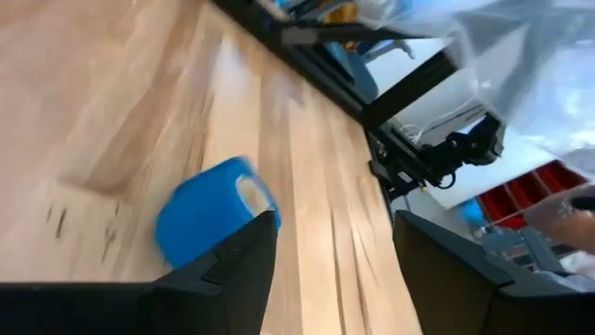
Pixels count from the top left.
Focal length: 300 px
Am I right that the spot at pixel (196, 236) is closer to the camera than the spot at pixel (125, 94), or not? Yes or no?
yes
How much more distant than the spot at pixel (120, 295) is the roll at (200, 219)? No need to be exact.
The roll at (200, 219) sits 12 centimetres further back.
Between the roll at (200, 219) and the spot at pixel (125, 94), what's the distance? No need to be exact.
It's about 12 centimetres.
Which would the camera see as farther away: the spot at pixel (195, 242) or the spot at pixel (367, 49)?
The spot at pixel (367, 49), by depth.
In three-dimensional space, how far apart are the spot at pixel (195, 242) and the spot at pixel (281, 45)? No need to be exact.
About 33 centimetres, straight-line.
